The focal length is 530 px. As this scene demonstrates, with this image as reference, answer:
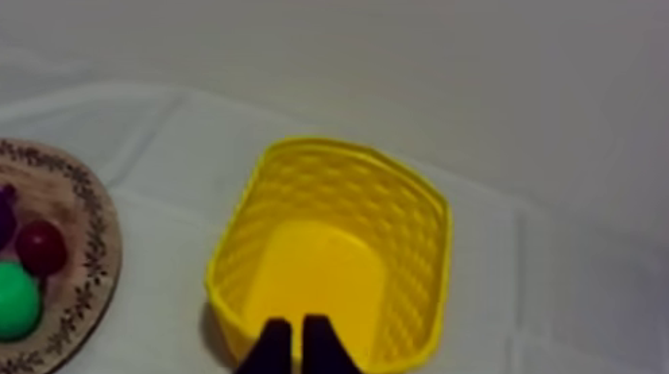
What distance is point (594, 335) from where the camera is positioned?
53.9 centimetres

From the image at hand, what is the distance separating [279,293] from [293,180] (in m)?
0.109

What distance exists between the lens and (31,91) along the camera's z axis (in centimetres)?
57.7

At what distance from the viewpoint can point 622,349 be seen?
1.754ft

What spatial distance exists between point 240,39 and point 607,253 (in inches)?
21.61

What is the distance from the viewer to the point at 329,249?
530mm

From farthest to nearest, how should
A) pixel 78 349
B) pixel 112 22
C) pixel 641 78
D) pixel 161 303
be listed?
pixel 112 22
pixel 641 78
pixel 161 303
pixel 78 349

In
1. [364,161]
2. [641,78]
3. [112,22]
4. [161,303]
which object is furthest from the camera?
[112,22]

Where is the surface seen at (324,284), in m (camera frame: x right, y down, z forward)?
(-0.010, 0.094, 0.501)

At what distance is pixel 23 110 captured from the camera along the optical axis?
555mm

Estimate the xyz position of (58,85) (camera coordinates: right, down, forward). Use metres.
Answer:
(-0.350, -0.133, 0.596)

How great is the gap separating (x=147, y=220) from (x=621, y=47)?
555 millimetres

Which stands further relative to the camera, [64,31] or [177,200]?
[64,31]

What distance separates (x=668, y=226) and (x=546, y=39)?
1.143 feet

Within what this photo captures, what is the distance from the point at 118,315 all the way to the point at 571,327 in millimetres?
476

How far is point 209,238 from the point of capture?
506 mm

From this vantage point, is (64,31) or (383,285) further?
(64,31)

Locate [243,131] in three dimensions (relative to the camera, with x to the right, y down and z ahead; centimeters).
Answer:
(-10.8, -6.6, 61.7)

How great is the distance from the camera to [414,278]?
0.480 metres

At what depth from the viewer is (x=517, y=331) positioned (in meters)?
0.518

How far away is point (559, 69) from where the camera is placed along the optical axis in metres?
0.561

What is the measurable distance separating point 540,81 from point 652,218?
0.280 meters

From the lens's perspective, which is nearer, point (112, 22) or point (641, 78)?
point (641, 78)
